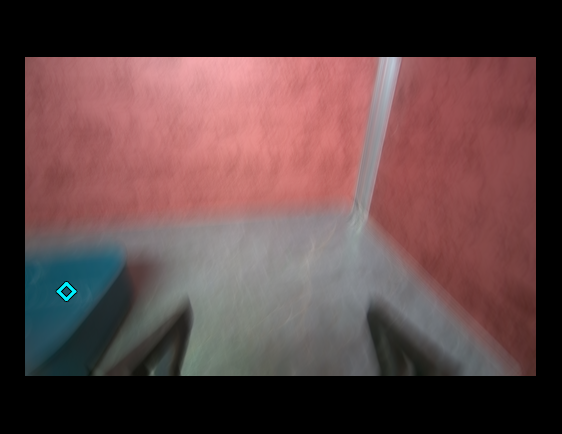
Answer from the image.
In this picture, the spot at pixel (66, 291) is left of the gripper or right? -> left
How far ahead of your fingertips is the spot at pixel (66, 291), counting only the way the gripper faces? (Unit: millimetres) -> 133 mm
